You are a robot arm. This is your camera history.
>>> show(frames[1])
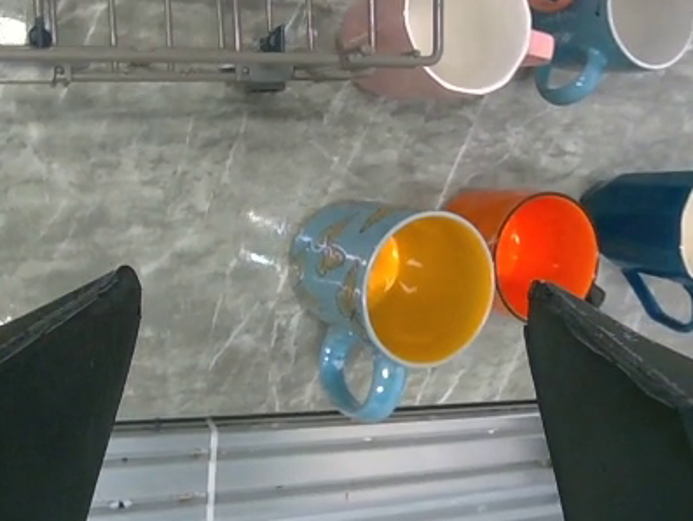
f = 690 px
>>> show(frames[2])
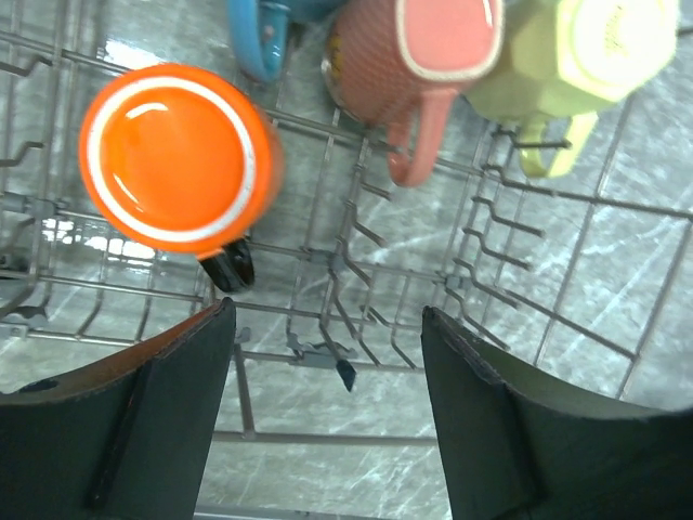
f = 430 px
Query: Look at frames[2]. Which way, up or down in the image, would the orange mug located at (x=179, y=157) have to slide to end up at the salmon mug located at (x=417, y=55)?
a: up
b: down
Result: a: up
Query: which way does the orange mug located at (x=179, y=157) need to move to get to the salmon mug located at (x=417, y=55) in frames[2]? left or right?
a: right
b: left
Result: a: right
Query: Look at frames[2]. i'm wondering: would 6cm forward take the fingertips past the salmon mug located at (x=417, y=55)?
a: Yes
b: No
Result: b: No
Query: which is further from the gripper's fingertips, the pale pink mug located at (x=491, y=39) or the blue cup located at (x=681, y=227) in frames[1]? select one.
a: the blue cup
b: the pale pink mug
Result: a: the blue cup
